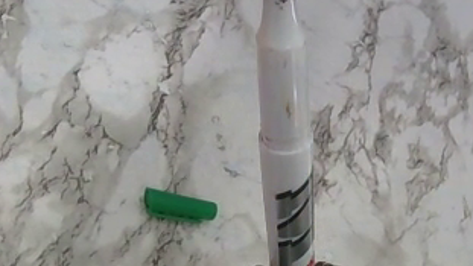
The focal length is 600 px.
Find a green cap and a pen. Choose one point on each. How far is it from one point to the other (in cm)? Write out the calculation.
Green cap: pixel (172, 205), depth ~ 33.0 cm
Pen: pixel (283, 110), depth ~ 10.1 cm
Difference in the image plane ~ 7.8 cm
Depth difference = 33.0 - 10.1 = 22.9 cm
Straight-line distance = sqrt(difference in the image plane**2 + depth difference**2) = sqrt(7.8**2 + 22.9**2) = 24.2 cm
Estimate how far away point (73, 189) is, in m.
0.310
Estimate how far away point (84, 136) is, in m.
0.324
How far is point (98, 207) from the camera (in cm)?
31.5
